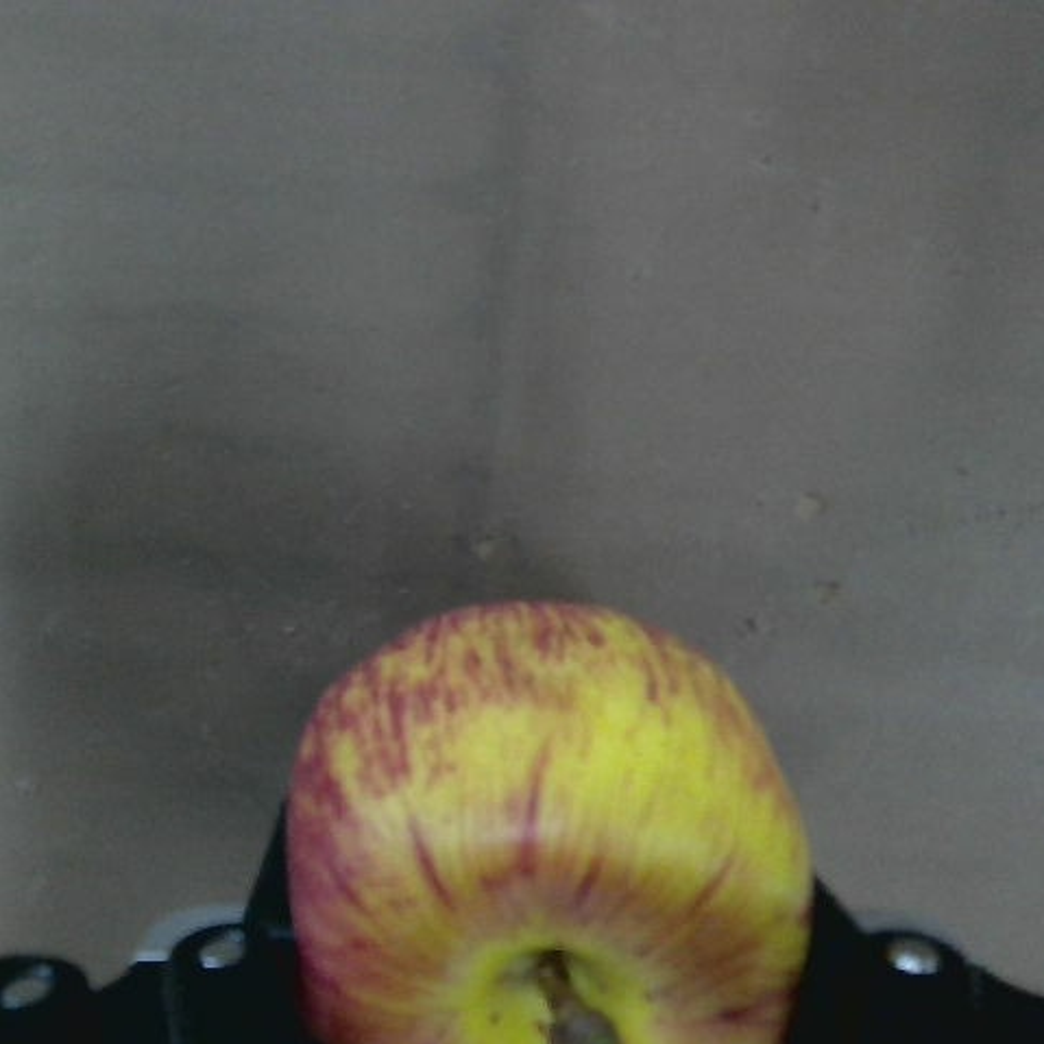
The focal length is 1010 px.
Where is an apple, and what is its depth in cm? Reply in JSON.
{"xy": [550, 848], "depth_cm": 10.5}
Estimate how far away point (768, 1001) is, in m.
0.11
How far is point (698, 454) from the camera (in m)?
0.15
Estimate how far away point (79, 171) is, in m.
0.15
